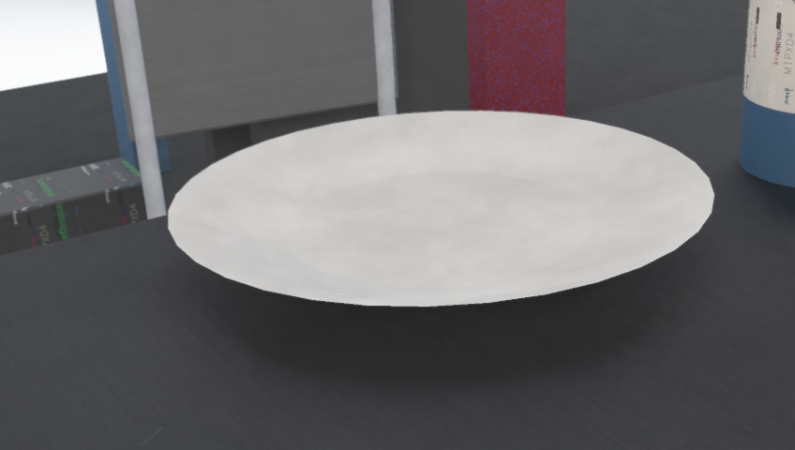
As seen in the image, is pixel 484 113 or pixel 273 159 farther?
pixel 484 113

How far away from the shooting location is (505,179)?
58.7 centimetres

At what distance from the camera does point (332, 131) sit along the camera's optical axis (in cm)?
63.0

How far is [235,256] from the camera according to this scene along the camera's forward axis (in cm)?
48.1

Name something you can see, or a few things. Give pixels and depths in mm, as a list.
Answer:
- plate (441, 208): 552 mm

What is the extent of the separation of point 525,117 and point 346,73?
103.8 centimetres

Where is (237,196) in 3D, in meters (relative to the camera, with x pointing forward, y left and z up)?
(0.556, 0.083, 0.015)

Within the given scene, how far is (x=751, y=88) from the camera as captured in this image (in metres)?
0.57

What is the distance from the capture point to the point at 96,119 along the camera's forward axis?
3.87 metres

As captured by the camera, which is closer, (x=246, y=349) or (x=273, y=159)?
(x=246, y=349)

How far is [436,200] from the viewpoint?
0.56m

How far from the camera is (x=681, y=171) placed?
0.53 metres

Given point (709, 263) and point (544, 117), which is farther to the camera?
point (544, 117)

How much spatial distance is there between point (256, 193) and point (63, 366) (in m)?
0.17

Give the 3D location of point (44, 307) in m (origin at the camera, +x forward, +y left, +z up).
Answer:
(0.478, 0.158, -0.037)

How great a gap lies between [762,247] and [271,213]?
24.1 cm

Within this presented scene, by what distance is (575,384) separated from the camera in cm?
39.1

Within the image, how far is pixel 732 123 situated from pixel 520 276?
268mm
